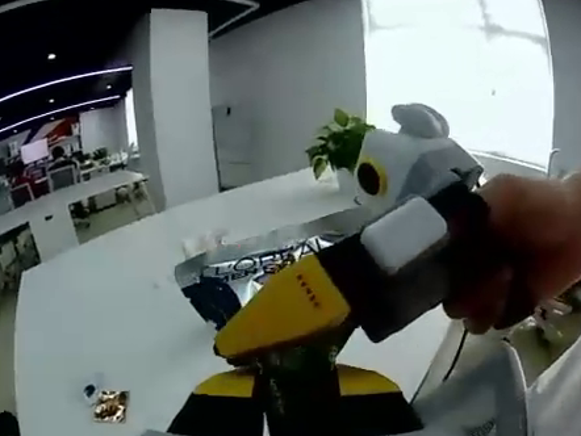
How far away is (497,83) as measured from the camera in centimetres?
157.7

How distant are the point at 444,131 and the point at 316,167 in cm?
113.9

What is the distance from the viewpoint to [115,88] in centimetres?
466.6

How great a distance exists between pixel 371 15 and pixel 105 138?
18.122 feet

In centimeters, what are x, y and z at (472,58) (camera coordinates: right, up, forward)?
(148.3, 135.8, 164.4)

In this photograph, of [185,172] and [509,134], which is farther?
[185,172]

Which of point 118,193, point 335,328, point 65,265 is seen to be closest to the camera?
point 335,328

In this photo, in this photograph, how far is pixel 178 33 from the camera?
2268 mm

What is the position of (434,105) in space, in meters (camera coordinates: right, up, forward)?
(1.226, 0.990, 2.023)

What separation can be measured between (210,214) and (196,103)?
2147 millimetres

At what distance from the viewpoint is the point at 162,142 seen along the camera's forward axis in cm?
252.8

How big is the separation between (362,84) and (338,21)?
75.7 cm

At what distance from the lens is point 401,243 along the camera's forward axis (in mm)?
99

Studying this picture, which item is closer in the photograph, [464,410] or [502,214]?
[502,214]

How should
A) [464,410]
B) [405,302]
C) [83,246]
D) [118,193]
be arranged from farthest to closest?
[118,193] → [83,246] → [464,410] → [405,302]

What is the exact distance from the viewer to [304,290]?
9.7 centimetres

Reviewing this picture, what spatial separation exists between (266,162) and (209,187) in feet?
2.532

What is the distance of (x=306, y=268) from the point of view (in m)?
0.101

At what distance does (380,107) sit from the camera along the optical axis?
235.3 centimetres

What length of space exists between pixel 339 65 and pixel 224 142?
1985 mm

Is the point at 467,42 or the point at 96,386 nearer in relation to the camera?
the point at 96,386

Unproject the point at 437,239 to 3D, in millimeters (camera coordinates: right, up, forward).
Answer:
(57, -8, 98)

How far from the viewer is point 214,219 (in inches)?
39.82
